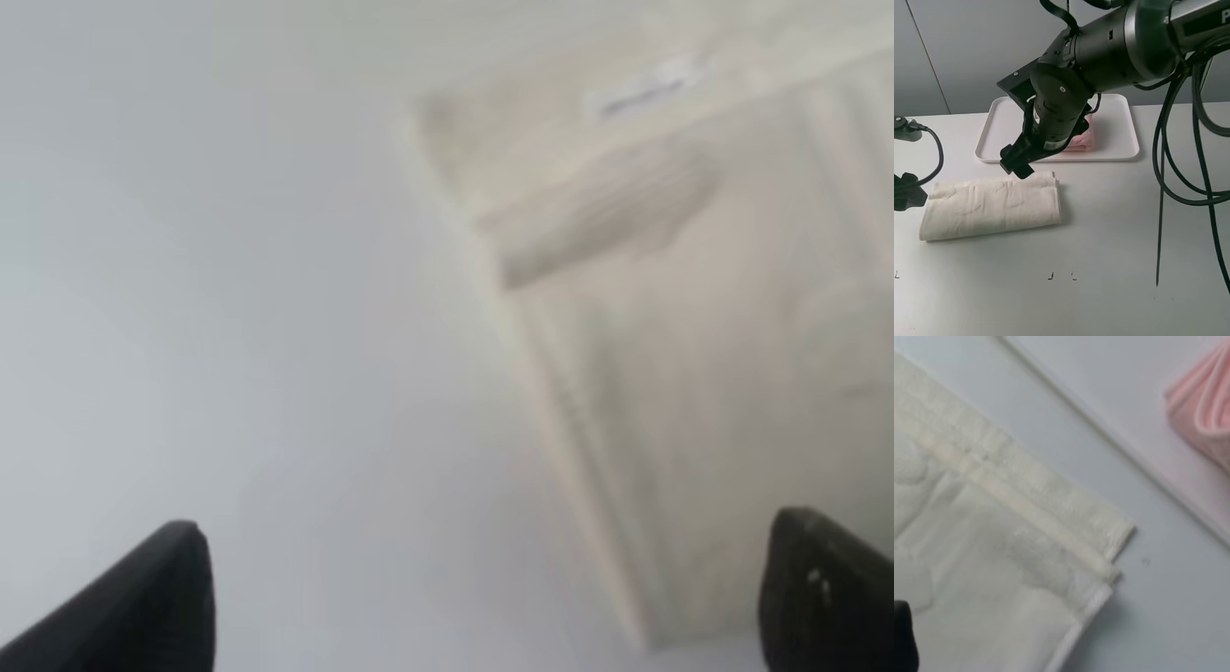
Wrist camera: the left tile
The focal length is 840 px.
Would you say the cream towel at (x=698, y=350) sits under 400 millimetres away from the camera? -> Yep.
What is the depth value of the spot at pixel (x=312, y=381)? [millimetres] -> 210 millimetres.
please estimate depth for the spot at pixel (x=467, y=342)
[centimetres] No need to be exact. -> 21 centimetres.
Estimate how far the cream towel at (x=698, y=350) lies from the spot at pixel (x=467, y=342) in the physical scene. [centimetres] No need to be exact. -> 6 centimetres.
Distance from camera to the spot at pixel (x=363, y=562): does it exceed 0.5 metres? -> Nope.
